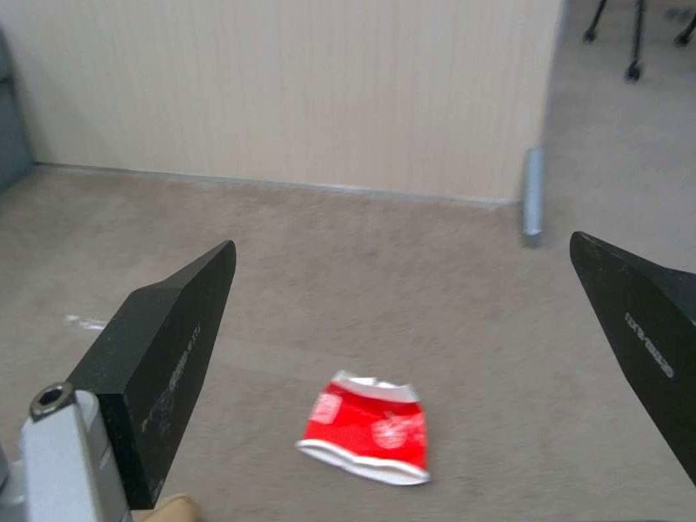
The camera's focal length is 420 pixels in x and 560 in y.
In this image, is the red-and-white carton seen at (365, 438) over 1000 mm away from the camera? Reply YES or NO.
NO
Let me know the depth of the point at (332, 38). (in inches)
About 34.2 in.
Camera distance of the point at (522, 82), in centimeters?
The depth is 84.4 cm.
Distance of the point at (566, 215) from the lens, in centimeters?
The depth is 93.0 cm.
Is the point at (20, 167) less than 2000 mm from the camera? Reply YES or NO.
YES
